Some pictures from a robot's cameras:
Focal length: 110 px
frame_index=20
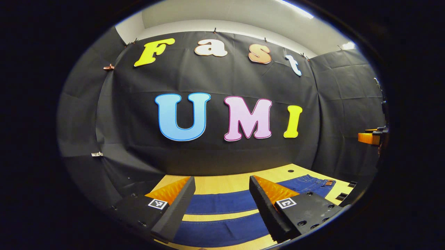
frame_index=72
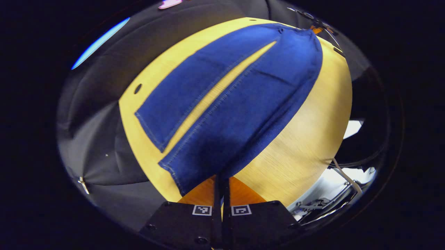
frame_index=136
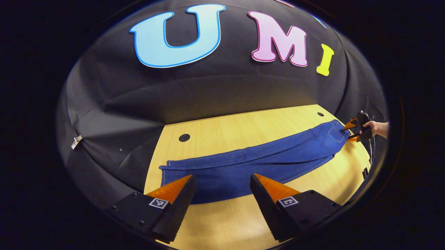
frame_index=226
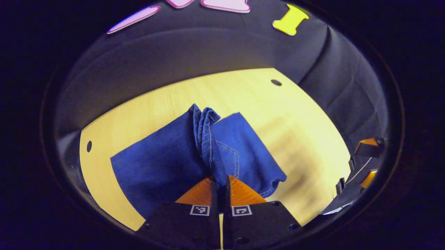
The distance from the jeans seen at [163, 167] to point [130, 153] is 9.5 centimeters.
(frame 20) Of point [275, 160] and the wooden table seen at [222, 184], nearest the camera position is the wooden table seen at [222, 184].
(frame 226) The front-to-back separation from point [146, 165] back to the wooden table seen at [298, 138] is 10.6 centimeters.
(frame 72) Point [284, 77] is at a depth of 18.9 centimeters.
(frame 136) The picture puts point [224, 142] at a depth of 43.2 centimeters.
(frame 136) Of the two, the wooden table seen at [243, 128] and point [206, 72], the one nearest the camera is point [206, 72].
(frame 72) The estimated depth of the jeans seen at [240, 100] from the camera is 20.5 centimeters.
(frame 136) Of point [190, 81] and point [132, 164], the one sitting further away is point [132, 164].
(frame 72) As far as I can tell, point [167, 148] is 23.4 centimeters from the camera.
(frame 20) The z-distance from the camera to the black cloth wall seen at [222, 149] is 69.0 centimeters.
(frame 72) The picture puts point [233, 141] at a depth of 19.2 centimeters.
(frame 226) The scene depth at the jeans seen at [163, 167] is 17.5 centimeters.
